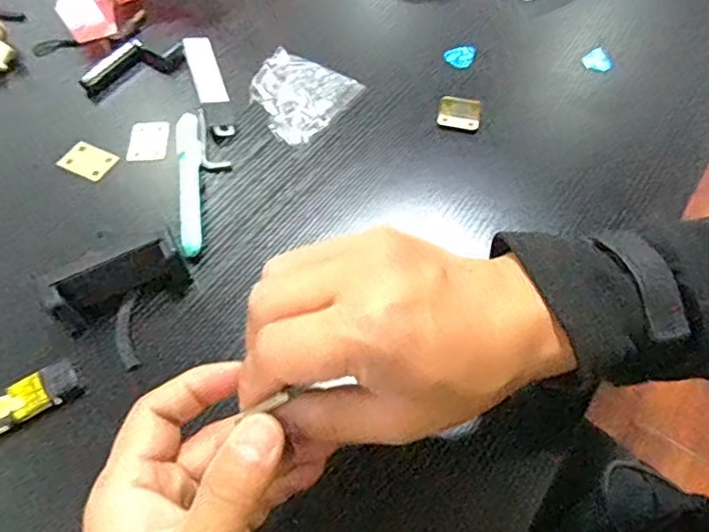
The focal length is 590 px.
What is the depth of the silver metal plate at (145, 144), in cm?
46.2
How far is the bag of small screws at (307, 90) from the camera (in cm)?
48.8
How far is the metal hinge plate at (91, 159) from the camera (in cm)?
44.9
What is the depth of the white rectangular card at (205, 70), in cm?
49.6
